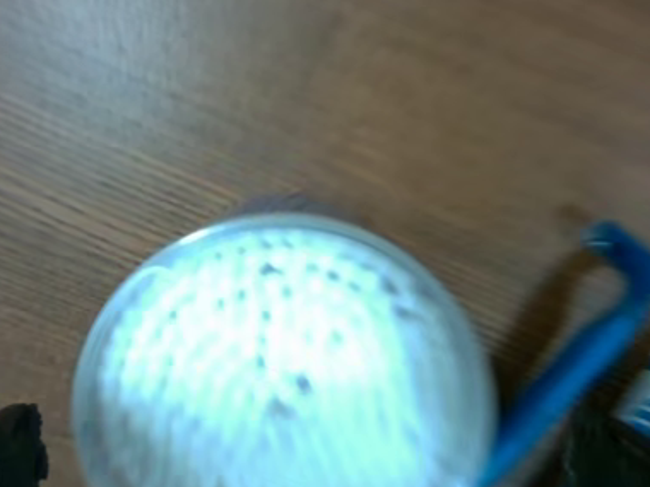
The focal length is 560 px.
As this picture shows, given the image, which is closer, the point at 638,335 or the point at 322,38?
the point at 322,38

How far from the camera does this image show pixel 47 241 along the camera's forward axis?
0.180 m

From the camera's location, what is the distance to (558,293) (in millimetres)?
190

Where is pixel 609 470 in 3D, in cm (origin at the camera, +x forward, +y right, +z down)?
(8.4, 4.2, 3.4)

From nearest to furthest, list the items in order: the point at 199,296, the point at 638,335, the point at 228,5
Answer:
the point at 199,296 < the point at 228,5 < the point at 638,335

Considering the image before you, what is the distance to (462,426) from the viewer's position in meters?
0.111

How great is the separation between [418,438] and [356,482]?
0.62 inches

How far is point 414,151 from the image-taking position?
0.180 m

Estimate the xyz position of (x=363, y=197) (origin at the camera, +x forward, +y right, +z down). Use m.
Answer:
(0.182, 0.012, -0.015)

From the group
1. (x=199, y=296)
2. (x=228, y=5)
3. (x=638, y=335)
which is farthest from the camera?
(x=638, y=335)

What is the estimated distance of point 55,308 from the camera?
184 millimetres

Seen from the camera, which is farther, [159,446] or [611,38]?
[611,38]

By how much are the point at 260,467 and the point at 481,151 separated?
120mm

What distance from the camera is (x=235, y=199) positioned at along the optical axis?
180 mm

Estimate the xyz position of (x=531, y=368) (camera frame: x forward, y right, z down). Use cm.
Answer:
(19.5, 7.1, 4.3)

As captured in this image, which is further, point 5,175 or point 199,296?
point 5,175

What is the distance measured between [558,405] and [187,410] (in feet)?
0.412

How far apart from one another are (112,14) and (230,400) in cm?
12.7

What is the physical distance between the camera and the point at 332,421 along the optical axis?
0.361 feet

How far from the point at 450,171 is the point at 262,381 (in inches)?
4.08

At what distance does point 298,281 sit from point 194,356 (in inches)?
0.98

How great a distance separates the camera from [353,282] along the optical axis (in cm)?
10.3

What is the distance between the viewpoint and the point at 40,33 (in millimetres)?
168
